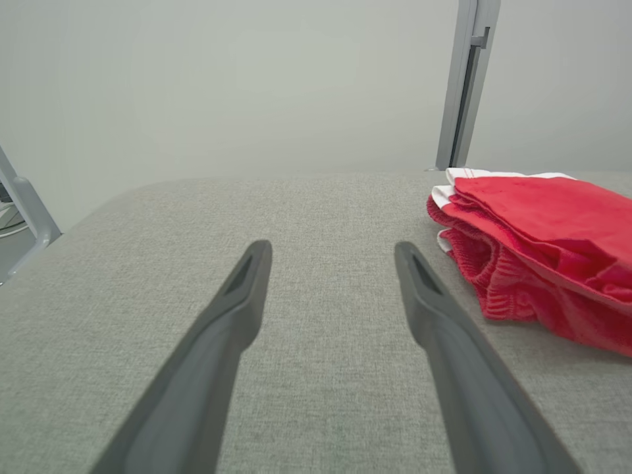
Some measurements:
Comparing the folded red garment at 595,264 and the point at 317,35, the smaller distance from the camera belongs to the folded red garment at 595,264.
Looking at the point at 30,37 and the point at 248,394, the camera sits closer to the point at 248,394.
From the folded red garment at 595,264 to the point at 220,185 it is 15.2 inches.
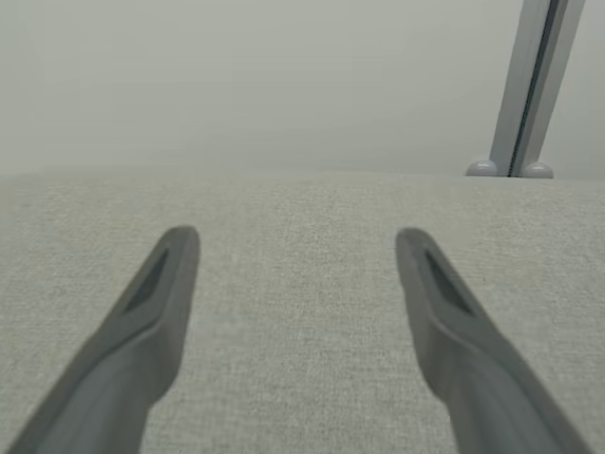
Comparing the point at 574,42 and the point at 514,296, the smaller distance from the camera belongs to the point at 514,296.
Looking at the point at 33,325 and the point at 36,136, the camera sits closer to the point at 33,325.
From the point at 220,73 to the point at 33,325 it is 18.0 inches.
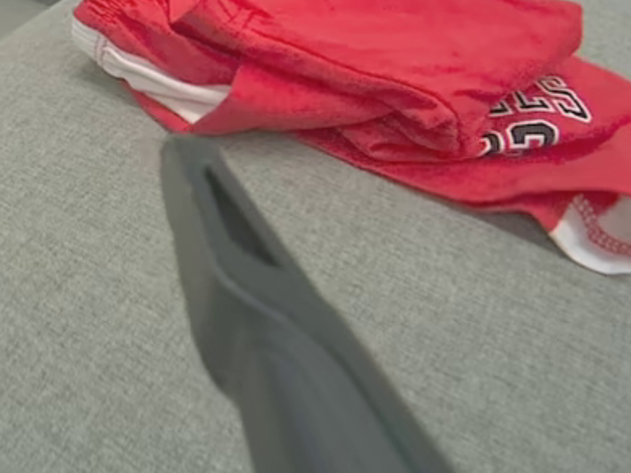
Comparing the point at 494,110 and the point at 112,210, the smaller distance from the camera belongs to the point at 112,210.
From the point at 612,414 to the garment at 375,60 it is 4.6 inches.
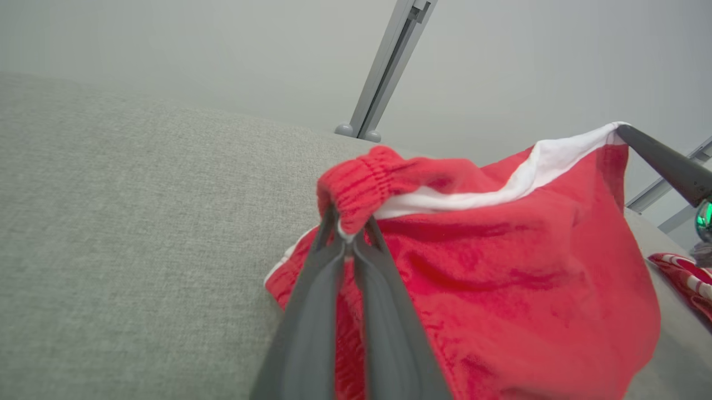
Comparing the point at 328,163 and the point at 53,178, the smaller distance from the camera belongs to the point at 53,178.
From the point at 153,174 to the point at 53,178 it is 2.0 inches.
